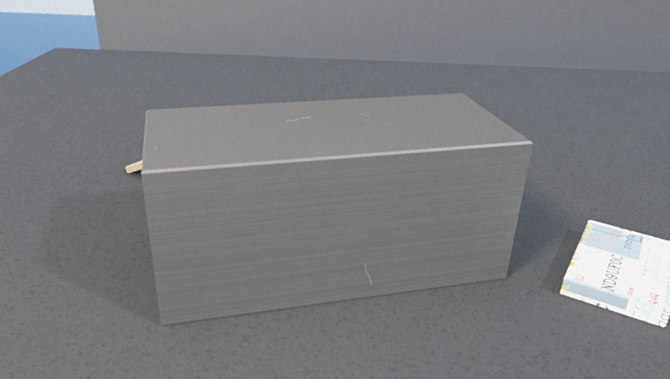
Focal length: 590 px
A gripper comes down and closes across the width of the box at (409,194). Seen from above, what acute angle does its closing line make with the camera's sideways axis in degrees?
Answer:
75°.
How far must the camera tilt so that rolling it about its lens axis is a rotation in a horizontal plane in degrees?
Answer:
63°.
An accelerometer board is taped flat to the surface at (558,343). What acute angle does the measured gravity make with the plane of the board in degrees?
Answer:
90°.
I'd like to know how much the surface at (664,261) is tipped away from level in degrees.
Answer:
0°.
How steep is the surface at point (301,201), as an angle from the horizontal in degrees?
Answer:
90°.
